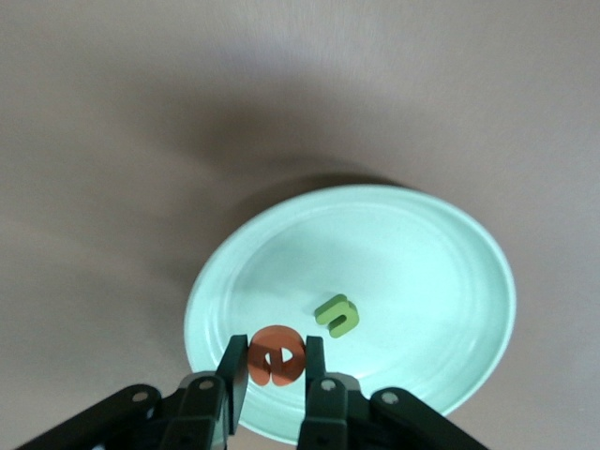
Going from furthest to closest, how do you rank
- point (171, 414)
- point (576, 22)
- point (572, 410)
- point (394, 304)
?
1. point (572, 410)
2. point (394, 304)
3. point (576, 22)
4. point (171, 414)

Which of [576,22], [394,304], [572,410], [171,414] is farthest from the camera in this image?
[572,410]

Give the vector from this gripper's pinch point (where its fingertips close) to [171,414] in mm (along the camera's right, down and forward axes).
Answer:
(-29, -2, -54)

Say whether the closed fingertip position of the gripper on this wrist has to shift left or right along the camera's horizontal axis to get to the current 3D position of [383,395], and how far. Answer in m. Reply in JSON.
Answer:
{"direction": "right", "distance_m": 0.036}

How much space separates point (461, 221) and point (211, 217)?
0.14m

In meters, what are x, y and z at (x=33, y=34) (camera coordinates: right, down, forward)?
(-0.127, -0.091, 0.170)

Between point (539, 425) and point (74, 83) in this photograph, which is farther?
point (539, 425)

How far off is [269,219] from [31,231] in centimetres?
14.3

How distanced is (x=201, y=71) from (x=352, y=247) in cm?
12.7

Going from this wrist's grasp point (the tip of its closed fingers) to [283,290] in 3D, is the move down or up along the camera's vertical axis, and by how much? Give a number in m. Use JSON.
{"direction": "up", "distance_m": 0.020}

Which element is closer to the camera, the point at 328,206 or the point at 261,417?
the point at 328,206

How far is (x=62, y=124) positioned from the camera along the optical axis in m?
0.19

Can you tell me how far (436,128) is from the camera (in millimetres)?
197

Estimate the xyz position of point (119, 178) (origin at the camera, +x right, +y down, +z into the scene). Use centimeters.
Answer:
(-10.1, -2.7, 20.0)

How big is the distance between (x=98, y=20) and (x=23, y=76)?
4.8 centimetres

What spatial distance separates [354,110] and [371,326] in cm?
14.1

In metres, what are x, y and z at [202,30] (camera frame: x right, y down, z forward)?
(-0.048, -0.094, 0.173)

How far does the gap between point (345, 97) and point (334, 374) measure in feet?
0.44

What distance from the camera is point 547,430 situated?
11.92 inches

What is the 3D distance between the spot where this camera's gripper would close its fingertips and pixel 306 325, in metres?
0.08

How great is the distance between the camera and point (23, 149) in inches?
7.53

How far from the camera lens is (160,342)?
247 mm

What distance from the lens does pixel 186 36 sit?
0.569ft

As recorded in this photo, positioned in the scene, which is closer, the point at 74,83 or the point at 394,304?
the point at 74,83

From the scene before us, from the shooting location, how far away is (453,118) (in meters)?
0.20

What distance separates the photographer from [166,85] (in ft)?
0.60

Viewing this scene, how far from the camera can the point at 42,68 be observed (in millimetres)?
176
